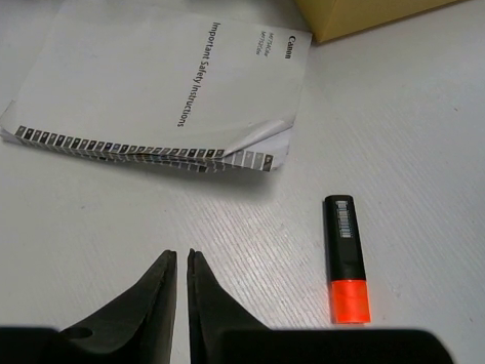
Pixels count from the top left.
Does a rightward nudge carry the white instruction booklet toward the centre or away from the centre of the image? Toward the centre
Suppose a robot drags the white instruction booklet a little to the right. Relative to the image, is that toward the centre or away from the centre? Toward the centre
